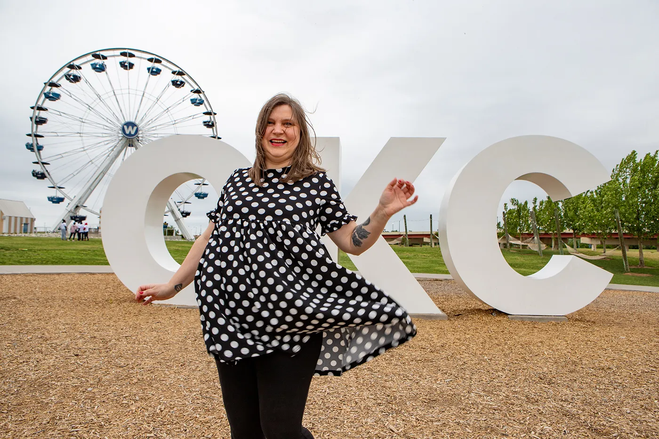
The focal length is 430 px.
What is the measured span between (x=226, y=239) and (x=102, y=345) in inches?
143

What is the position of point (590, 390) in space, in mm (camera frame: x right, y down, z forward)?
(1985, 1305, 3303)

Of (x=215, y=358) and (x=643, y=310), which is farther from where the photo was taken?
(x=643, y=310)

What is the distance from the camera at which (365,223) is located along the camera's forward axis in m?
1.58

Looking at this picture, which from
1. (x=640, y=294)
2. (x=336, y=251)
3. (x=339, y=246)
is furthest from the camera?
(x=640, y=294)

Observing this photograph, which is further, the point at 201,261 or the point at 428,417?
the point at 428,417

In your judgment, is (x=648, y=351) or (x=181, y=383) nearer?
(x=181, y=383)

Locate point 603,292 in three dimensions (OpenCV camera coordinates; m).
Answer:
(6.02, 1.61, 9.53)

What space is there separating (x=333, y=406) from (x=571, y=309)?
14.3ft

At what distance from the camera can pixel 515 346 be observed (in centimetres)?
452

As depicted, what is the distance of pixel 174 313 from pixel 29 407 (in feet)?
10.3

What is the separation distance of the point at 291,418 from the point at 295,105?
106cm

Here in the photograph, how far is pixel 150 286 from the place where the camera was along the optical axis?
1753mm

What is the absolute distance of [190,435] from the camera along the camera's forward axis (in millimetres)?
2500

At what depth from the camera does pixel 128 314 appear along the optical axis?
19.1ft

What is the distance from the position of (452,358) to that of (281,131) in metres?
3.27

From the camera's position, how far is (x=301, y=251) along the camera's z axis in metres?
1.38

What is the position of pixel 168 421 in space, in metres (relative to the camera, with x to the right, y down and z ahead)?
(-0.99, 1.24, 2.66)

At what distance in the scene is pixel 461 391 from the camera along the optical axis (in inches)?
127

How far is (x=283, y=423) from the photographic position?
1.32 metres

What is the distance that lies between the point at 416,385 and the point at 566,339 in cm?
249

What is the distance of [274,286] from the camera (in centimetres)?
131

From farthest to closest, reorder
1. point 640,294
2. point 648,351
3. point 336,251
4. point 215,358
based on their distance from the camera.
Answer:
point 640,294
point 336,251
point 648,351
point 215,358
